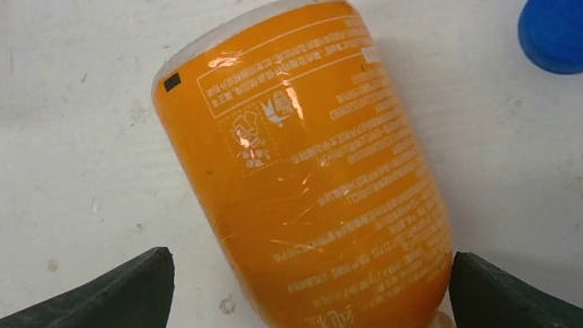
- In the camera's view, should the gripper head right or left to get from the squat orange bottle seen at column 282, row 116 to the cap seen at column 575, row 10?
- Right.
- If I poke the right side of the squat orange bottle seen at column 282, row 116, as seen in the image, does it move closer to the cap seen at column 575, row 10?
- No.
